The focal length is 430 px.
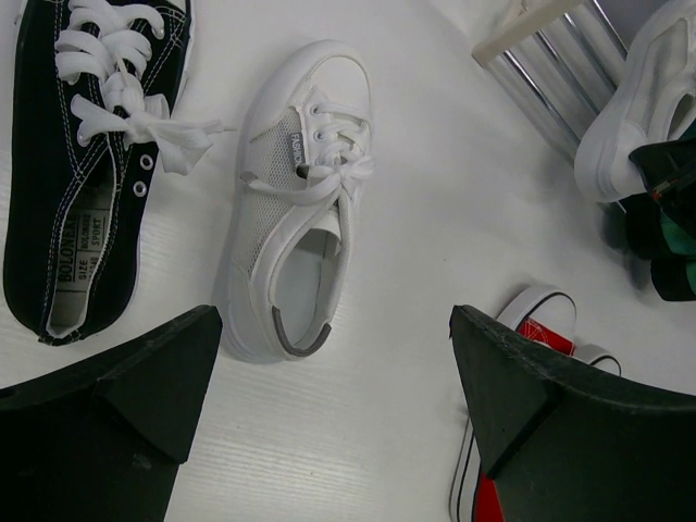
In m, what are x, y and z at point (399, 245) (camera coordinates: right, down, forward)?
(0.042, -0.019, 0.372)

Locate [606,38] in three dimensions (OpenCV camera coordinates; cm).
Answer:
(31.9, -28.6, 52.6)

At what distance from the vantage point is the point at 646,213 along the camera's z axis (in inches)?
18.71

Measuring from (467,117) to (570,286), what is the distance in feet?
0.753

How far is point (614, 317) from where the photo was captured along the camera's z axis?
0.530 metres

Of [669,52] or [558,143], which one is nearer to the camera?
[669,52]

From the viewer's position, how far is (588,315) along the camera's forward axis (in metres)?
0.503

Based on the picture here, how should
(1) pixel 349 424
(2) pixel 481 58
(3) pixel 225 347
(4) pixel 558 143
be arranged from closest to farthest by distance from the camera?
(3) pixel 225 347, (1) pixel 349 424, (2) pixel 481 58, (4) pixel 558 143

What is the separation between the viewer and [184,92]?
28.9 cm

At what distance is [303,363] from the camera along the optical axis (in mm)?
323

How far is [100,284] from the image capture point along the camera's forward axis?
21.6 cm

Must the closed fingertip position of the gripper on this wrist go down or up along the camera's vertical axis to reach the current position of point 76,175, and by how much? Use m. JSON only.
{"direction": "up", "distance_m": 0.060}

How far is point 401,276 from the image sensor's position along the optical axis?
371mm

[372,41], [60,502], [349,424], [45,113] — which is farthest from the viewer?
[372,41]

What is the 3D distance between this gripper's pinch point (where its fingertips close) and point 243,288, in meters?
0.120

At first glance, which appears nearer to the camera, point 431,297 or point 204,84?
point 204,84

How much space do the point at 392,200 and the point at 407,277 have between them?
0.069 m

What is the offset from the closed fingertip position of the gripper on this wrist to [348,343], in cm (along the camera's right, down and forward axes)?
(0.4, 4.5, 19.3)

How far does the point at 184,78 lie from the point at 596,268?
490mm

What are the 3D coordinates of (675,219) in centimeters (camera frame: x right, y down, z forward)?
(25.3, -3.7, 32.8)

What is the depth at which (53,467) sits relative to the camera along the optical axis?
0.225ft

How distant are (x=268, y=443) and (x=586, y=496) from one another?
27.2cm

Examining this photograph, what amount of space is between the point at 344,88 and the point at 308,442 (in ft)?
0.848

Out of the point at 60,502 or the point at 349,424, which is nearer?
the point at 60,502

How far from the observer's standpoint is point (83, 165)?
200 mm

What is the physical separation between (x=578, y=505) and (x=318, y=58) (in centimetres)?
29.3

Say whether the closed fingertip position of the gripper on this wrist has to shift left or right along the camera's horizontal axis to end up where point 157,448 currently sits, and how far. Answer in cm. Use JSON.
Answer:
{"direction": "left", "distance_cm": 4.2}
